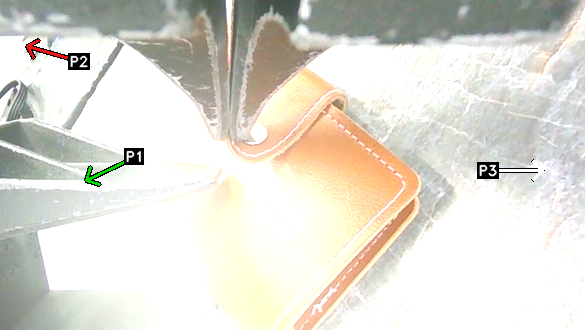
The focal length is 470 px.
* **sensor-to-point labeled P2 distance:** 32.5cm
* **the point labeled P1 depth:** 13.5cm
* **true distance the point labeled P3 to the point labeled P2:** 33.9cm
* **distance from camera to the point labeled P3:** 12.4cm
